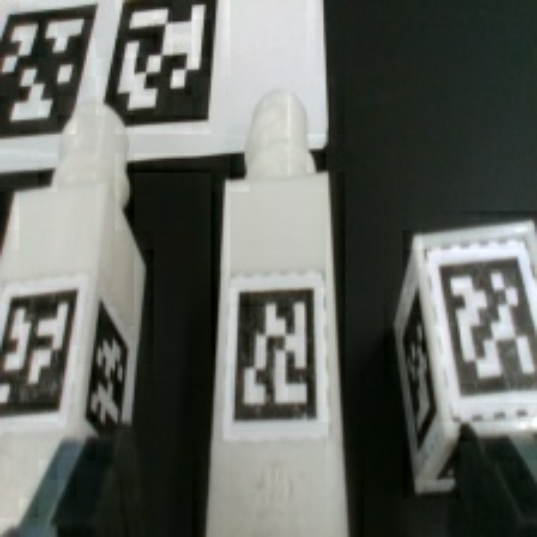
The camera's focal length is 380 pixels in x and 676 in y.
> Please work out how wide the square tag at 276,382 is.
approximately 2.4 centimetres
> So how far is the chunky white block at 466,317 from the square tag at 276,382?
approximately 4.7 centimetres
